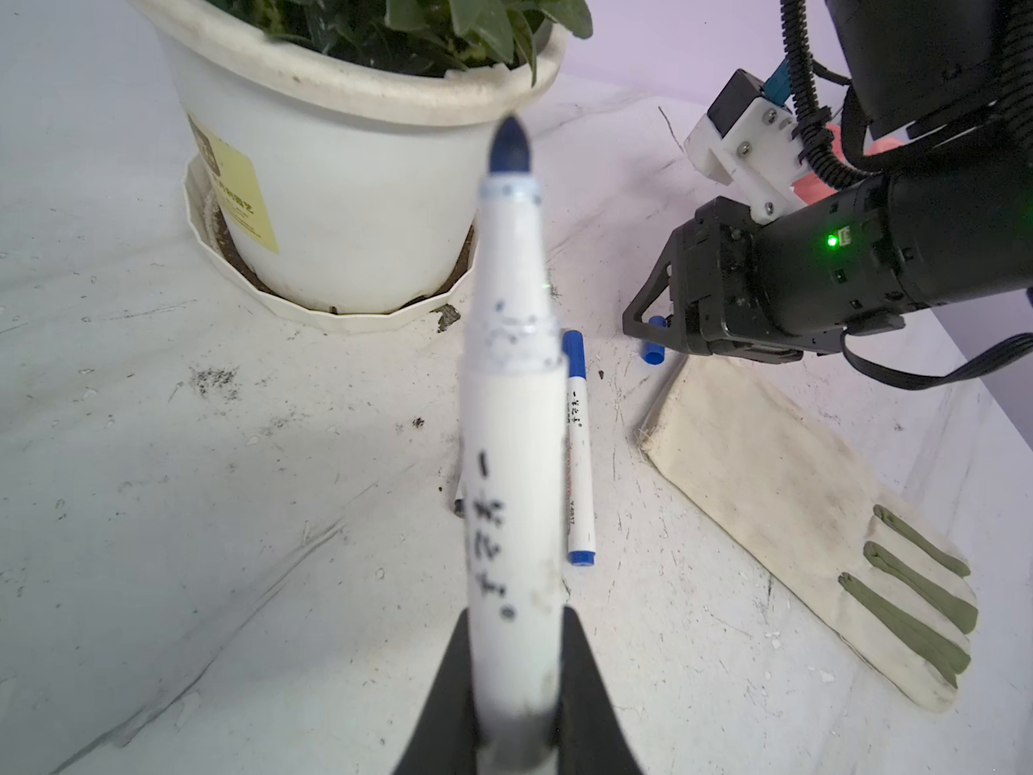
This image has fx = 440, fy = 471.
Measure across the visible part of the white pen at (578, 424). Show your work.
Actual size ≈ 13.6 cm
Edges: (576, 330), (582, 565)
Size in pixels = √((582 − 576)² + (565 − 330)²) = 235 px
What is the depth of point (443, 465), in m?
0.233
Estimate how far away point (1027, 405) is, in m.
0.467
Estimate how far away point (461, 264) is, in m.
0.284
